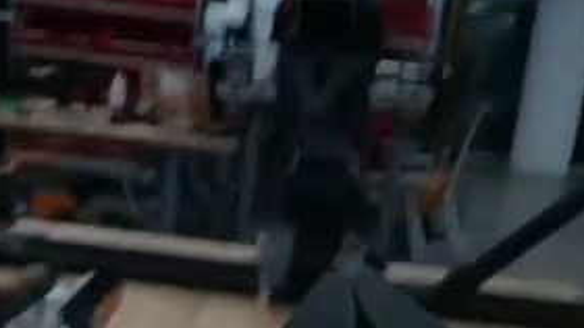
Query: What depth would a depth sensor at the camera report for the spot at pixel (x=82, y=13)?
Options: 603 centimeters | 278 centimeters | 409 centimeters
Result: 409 centimeters
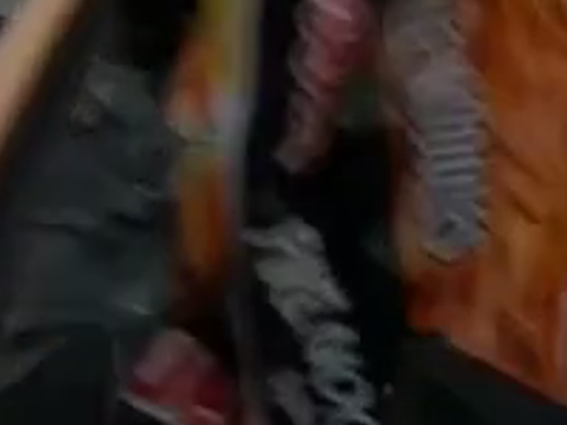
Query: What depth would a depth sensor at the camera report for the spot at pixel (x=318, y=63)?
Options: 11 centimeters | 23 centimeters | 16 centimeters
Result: 16 centimeters
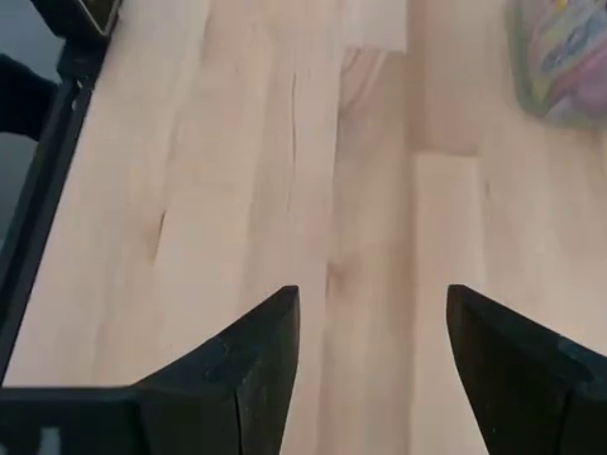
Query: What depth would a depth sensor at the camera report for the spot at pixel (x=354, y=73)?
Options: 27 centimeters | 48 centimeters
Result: 27 centimeters
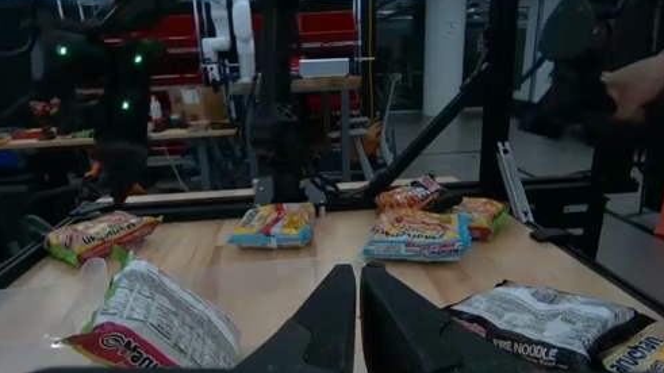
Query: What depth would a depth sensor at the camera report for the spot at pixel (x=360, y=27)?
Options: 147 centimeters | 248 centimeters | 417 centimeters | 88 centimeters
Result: 417 centimeters
